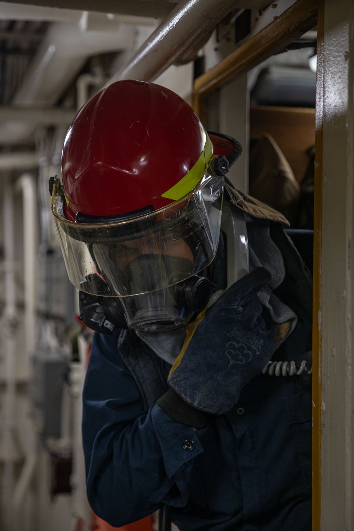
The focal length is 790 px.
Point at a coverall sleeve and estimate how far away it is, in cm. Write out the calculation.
Location: (130, 443)
Edges: (95, 333), (150, 513)
Size in pixels = √((150 - 95)² + (513 - 333)²) = 188 px
Real size ≈ 30.9 cm
Depth = focal length × real size / size in pixels = 790 × 30.9 / 188 = 129.8 cm
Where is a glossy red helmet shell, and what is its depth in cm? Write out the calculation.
Location: (128, 149)
Edges: (66, 203), (186, 103)
Size in pixels = √((186 - 66)² + (203 - 103)²) = 156 px
Real size ≈ 24.5 cm
Depth = focal length × real size / size in pixels = 790 × 24.5 / 156 = 124.1 cm
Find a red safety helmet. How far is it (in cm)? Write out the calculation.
Location: (138, 191)
Edges: (122, 296), (155, 84)
Size in pixels = √((155 - 122)² + (296 - 84)²) = 215 px
Real size ≈ 33.7 cm
Depth = focal length × real size / size in pixels = 790 × 33.7 / 215 = 123.8 cm
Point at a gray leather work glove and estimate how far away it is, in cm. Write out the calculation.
Location: (221, 353)
Edges: (180, 422), (267, 270)
Size in pixels = √((267 - 180)² + (422 - 270)²) = 175 px
Real size ≈ 27.3 cm
Depth = focal length × real size / size in pixels = 790 × 27.3 / 175 = 123.2 cm
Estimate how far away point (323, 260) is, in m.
1.157
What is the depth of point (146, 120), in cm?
124.4
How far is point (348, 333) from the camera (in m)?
1.104
